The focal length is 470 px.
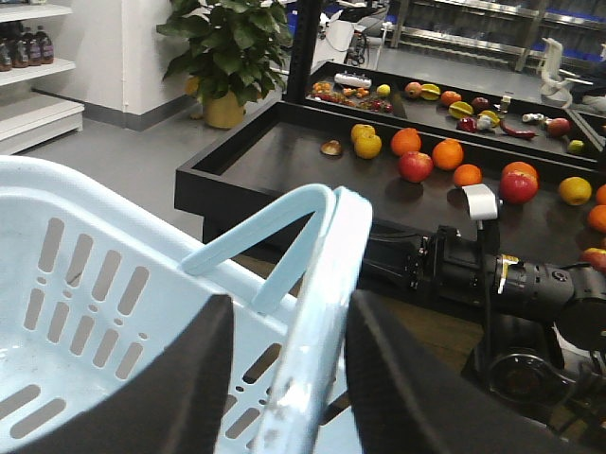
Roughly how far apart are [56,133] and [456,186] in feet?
7.49

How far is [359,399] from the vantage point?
7.2cm

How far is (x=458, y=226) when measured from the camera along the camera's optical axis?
3.720ft

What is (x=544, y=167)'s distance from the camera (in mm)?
1464

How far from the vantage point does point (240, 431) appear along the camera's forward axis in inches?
13.68

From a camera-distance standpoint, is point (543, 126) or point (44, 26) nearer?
point (543, 126)

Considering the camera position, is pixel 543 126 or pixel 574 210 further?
pixel 543 126

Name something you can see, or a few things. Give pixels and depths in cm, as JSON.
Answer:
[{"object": "dark red fruit", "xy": [480, 103], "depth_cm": 203.1}, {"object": "black tabletop", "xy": [285, 156], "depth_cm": 134.6}, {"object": "oranges", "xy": [447, 154], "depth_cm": 140.7}, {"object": "light grey block", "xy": [482, 200], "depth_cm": 43.5}]

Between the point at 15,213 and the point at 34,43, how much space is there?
2.67m

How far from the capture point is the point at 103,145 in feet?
8.99

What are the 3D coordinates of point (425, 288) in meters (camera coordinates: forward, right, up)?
(0.450, 0.128, -0.078)

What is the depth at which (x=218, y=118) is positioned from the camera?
3.19m

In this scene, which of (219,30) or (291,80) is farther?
(219,30)

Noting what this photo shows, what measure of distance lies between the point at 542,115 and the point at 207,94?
1913 millimetres

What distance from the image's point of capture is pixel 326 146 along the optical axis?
4.711ft

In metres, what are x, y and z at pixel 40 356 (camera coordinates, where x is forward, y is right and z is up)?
(0.311, -0.165, -0.098)

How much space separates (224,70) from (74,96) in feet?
3.35

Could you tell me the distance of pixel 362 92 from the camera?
204.7 cm
